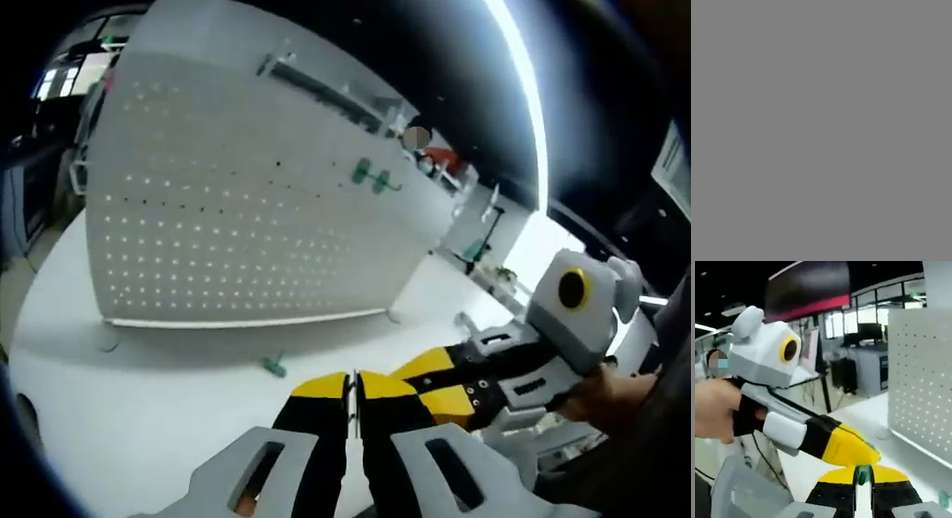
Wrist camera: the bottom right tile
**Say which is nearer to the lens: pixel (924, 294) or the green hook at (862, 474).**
green hook at (862, 474)

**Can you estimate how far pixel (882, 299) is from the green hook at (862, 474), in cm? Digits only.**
468.9

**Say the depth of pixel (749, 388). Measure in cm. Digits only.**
12.5

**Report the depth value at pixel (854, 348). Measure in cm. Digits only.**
264.9

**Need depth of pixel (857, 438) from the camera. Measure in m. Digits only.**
0.115

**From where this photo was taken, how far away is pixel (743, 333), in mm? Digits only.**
125

